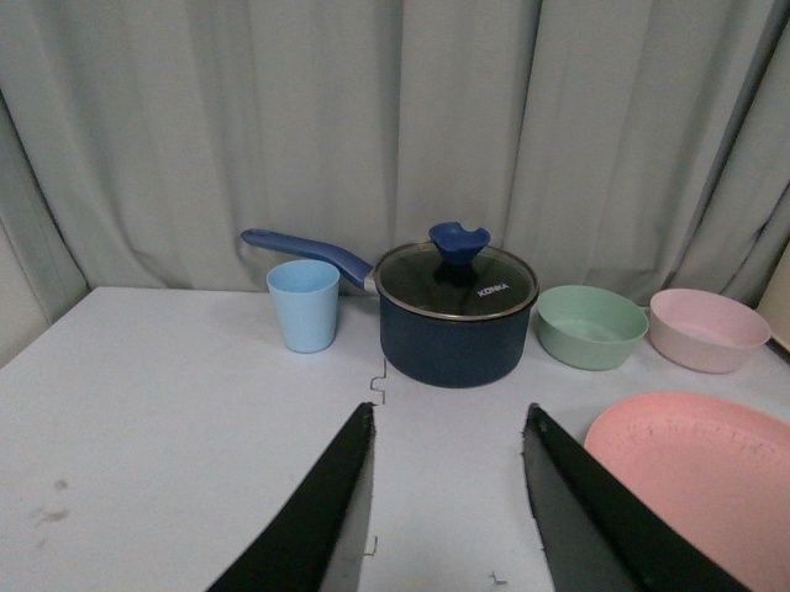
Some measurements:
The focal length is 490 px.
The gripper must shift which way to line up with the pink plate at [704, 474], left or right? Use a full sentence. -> Relative to my fingers, the pink plate at [704, 474] is on my right.
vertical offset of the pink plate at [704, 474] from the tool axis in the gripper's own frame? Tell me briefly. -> Go 9.9 in down.
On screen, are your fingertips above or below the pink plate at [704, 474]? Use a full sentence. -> In the image, the fingertips are above the pink plate at [704, 474].
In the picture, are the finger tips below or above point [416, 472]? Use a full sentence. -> In the picture, the finger tips are above point [416, 472].
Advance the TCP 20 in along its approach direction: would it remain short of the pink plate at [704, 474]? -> No.
